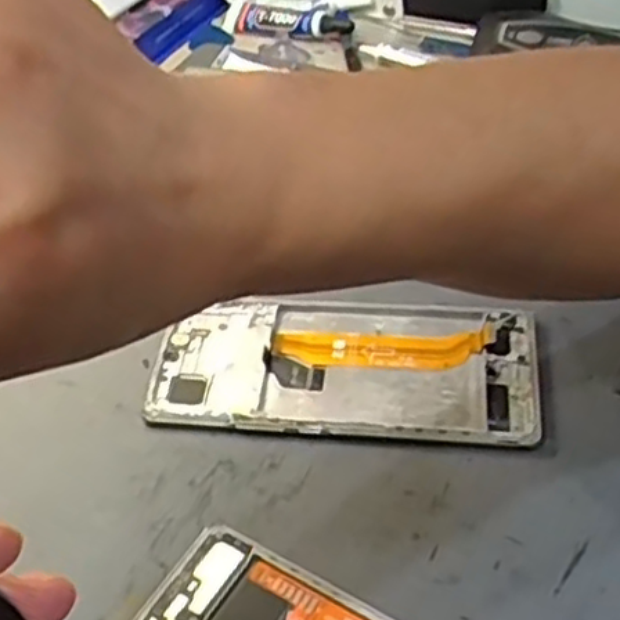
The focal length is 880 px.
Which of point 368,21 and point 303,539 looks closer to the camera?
point 303,539

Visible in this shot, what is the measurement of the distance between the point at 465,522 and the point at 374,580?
42 mm

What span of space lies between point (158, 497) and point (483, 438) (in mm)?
129

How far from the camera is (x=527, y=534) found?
1.045 ft

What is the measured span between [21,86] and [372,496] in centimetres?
24.2

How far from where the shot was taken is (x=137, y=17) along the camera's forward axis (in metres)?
0.577

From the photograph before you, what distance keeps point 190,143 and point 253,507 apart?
0.632ft

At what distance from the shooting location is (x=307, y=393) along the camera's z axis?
1.214 ft

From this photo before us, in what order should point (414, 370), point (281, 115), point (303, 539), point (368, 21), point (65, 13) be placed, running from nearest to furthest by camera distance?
point (65, 13), point (281, 115), point (303, 539), point (414, 370), point (368, 21)

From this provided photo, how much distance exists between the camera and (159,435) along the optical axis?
359 mm

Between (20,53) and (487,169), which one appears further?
(487,169)

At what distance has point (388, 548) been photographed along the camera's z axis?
12.51 inches

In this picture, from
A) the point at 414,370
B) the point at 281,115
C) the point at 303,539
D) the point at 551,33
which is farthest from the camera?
the point at 551,33

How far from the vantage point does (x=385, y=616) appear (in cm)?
29.3

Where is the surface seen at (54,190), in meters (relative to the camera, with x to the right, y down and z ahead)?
(-0.036, -0.017, 0.124)

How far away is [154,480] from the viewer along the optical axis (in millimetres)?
343

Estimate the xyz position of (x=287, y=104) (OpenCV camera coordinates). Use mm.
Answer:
(-5, -45, 196)

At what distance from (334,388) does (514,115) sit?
17.0 centimetres

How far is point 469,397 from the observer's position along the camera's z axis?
36.5cm

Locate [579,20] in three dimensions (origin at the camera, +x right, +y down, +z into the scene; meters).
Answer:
(0.151, -0.163, 0.515)

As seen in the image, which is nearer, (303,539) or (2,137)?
(2,137)

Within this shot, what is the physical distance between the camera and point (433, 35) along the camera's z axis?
0.574 meters

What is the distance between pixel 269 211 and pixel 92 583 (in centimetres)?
18.8
